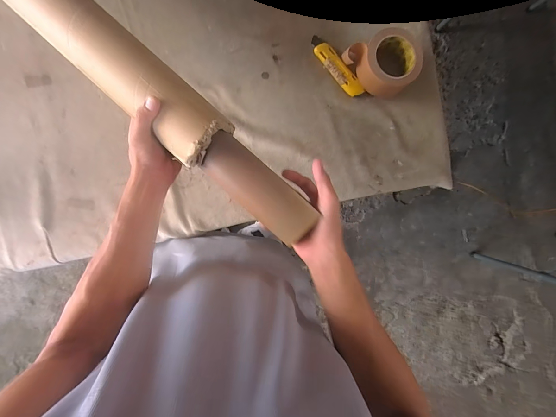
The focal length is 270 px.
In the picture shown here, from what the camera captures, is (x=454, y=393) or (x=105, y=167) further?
(x=454, y=393)

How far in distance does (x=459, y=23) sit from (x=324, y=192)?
5.171 ft

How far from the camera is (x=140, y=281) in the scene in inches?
13.27

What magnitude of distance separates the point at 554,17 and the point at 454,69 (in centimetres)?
50.9

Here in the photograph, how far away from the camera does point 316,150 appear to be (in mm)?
564

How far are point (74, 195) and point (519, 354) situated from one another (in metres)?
2.151

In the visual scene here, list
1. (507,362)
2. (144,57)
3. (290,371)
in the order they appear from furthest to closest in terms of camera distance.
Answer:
(507,362), (144,57), (290,371)

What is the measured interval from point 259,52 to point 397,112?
1.017ft

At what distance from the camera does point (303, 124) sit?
22.02 inches

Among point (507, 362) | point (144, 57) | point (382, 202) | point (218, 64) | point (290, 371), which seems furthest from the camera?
point (507, 362)

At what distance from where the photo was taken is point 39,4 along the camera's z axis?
330mm

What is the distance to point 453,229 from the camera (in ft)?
4.524

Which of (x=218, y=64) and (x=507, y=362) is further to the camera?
(x=507, y=362)

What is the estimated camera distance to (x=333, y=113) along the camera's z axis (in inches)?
22.08

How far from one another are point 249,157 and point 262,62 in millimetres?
305

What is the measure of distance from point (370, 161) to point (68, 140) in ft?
2.054

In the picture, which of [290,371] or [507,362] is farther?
[507,362]

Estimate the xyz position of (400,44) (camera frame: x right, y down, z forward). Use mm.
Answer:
(237, -319, 524)

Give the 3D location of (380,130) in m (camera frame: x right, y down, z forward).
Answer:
(0.214, -0.163, 0.564)

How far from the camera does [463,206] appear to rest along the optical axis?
137.7 centimetres

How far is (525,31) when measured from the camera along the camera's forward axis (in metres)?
1.341

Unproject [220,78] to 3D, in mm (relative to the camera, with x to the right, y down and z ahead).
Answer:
(-117, -265, 552)

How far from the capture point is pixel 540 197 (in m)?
1.440
